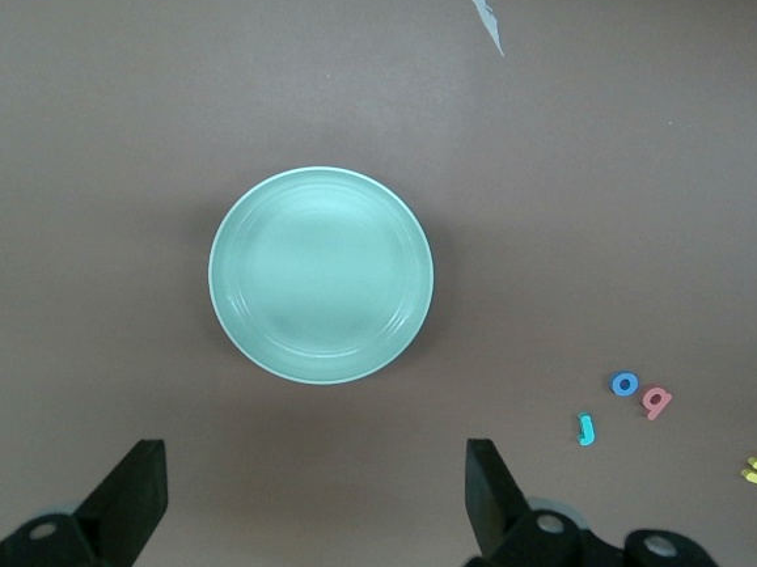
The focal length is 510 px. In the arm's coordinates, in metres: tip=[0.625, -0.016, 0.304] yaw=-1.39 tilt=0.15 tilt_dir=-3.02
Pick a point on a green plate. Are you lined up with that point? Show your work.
Green plate: at (321, 262)
Spot straight below the gripper: (341, 245)
Error right in the picture ≈ -0.018 m
Error up in the picture ≈ -0.015 m
Picture right, in the arm's axes = (cos(yaw), sin(yaw)) = (cos(-1.39), sin(-1.39)) = (0.180, -0.984)
Picture up, in the arm's axes = (-sin(yaw), cos(yaw)) = (0.984, 0.180)
Move = error right × picture right + error up × picture up = -0.018 × (0.180, -0.984) + (-0.015) × (0.984, 0.180) = (-0.018, 0.015) m
Goal = tip + move = (0.625, -0.016) + (-0.018, 0.015) = (0.607, -0.001) m
Distance to move = √((-0.018)² + 0.015²) = 0.023 m
Lined up (within 0.02 m)? 0.023 ≥ 0.02, so no
